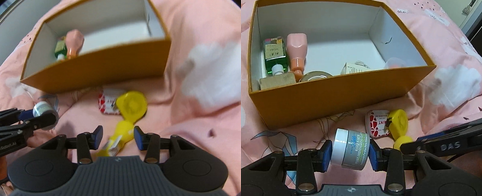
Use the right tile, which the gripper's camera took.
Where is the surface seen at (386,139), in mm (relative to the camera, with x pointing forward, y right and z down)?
(270, 46, 77)

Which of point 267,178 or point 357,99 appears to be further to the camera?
point 357,99

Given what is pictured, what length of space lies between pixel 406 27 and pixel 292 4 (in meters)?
0.243

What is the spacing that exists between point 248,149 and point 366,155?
166mm

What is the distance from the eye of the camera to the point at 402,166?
8.0cm

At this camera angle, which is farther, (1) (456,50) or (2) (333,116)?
(1) (456,50)

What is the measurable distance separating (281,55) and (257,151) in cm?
17.6

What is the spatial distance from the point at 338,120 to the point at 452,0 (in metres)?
2.626

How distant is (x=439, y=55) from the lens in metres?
0.312

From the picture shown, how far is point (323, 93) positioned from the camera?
0.180 m

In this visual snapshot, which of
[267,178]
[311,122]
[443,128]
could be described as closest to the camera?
[267,178]

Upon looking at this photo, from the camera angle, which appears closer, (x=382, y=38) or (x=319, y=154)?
(x=319, y=154)

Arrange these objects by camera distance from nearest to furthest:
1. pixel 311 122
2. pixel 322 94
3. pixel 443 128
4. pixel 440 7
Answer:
1. pixel 322 94
2. pixel 311 122
3. pixel 443 128
4. pixel 440 7

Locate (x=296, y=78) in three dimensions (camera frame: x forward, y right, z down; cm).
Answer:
(24.8, -11.3, -3.5)

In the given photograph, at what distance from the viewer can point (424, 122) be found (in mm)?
320

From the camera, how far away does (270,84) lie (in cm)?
19.7

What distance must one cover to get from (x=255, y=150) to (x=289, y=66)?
0.166 metres

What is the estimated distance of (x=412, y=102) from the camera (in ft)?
1.091

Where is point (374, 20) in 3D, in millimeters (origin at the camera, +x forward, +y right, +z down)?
(377, 37, -212)

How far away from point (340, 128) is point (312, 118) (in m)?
0.051

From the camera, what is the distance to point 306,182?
6.0 centimetres

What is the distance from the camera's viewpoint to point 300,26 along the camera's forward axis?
0.981 ft

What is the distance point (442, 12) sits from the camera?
91.8 centimetres
